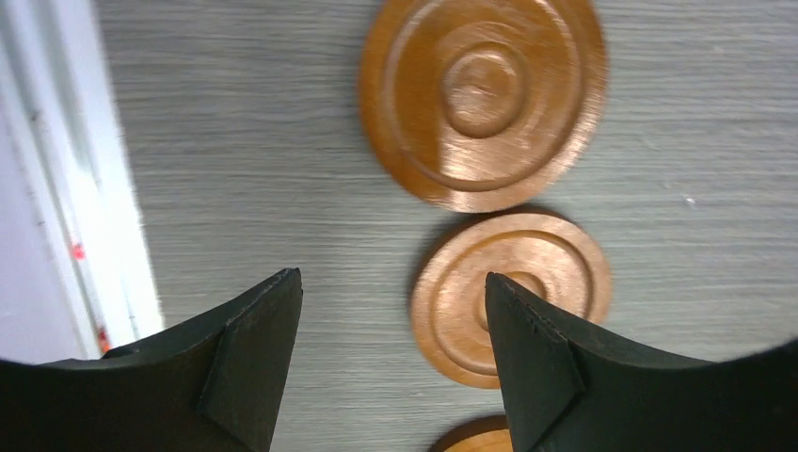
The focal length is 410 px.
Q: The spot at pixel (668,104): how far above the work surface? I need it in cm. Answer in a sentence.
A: The spot at pixel (668,104) is 0.0 cm above the work surface.
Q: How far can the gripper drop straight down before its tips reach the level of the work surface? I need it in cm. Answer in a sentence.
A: The tool tip's height over the work surface is 6.1 cm.
